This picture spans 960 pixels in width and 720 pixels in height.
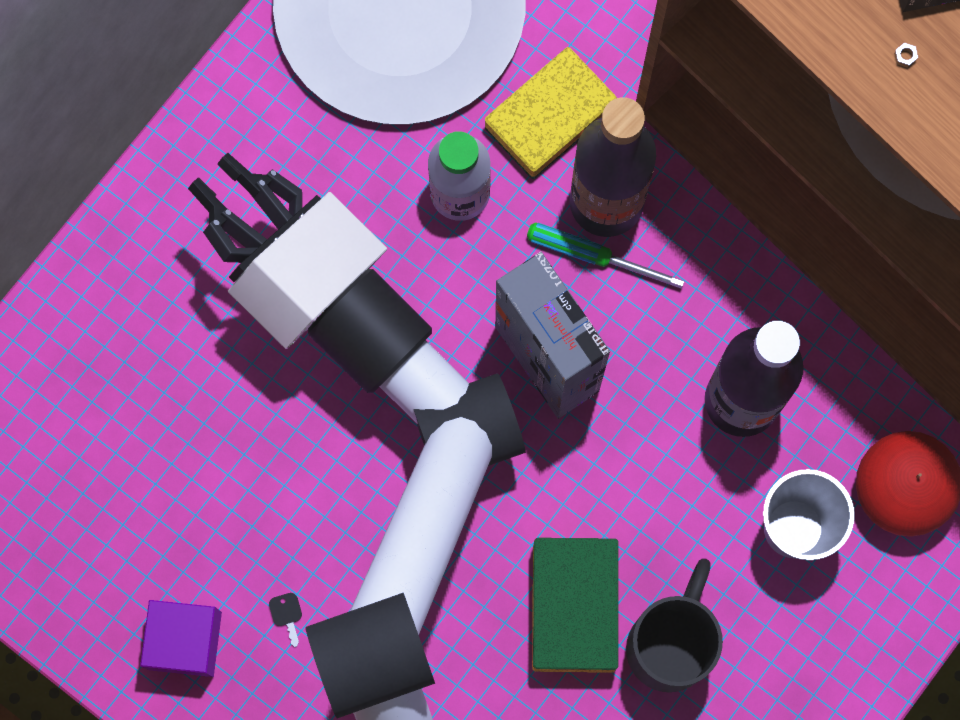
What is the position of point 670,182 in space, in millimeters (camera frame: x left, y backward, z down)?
(-153, -1918, -143)

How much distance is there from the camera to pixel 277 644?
1849 mm

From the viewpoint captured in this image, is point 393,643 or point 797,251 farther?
point 797,251

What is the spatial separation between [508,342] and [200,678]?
1.164ft

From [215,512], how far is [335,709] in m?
0.331

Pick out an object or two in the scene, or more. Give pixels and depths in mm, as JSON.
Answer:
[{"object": "box", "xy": [550, 335], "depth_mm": 1722}, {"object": "bottle", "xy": [459, 176], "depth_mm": 1814}]

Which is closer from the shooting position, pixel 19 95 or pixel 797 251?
pixel 797 251

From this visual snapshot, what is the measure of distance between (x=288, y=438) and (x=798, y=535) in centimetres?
40.7

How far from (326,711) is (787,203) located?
1.781 ft

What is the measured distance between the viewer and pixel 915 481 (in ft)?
5.896

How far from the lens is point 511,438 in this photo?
178.4 cm

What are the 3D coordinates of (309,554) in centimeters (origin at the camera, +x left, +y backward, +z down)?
(13.3, -186.2, 15.2)

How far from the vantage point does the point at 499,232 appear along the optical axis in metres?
1.911

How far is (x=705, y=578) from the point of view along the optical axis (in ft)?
5.846

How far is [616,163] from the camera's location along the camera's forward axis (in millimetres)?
1743

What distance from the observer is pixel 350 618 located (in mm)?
1587

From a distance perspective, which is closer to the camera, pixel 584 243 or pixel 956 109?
pixel 956 109

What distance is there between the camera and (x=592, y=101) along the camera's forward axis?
190.4 centimetres
